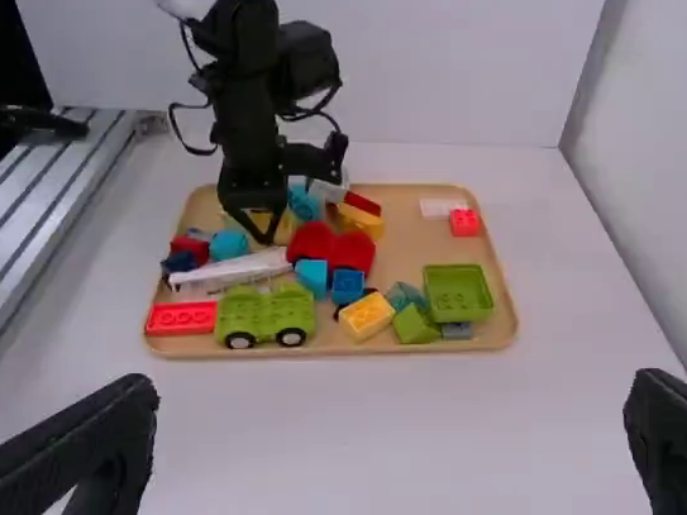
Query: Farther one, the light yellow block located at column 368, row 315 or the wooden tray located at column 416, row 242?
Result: The wooden tray.
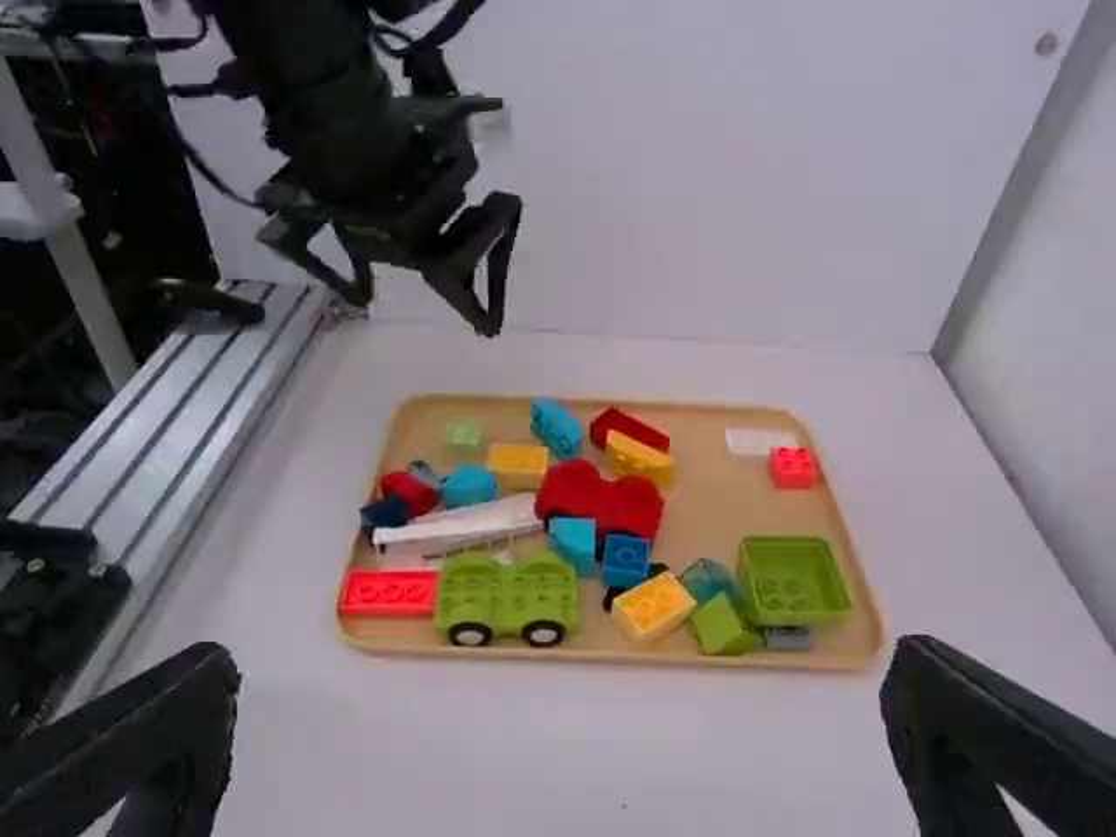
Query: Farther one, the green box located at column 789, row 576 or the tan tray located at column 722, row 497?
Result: The tan tray.
